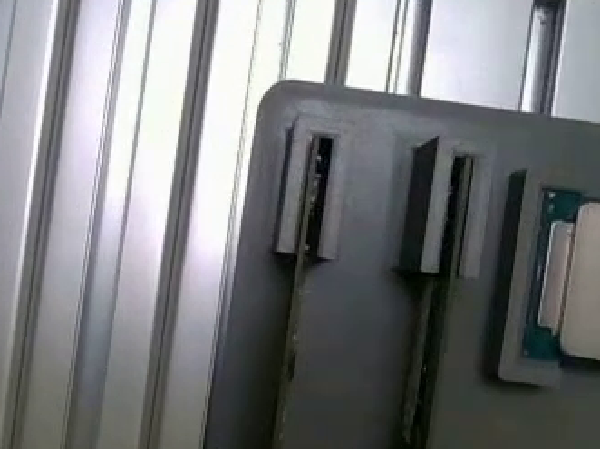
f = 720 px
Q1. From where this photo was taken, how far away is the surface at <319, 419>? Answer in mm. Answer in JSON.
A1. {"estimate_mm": 198}

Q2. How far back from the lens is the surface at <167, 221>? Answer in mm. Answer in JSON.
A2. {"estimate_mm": 205}

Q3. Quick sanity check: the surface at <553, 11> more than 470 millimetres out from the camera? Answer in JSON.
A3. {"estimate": false}

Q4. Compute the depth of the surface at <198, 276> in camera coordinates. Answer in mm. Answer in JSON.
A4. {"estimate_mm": 204}

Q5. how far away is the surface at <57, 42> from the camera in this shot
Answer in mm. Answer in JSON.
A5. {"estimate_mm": 205}

